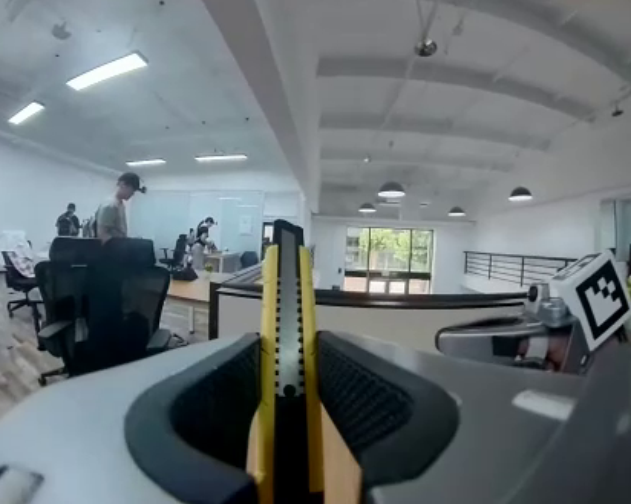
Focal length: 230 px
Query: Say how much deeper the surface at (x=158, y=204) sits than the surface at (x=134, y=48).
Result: 12.3 feet.
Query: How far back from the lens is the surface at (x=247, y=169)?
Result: 19.5 feet.
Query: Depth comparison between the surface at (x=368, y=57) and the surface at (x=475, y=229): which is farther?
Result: The surface at (x=475, y=229).
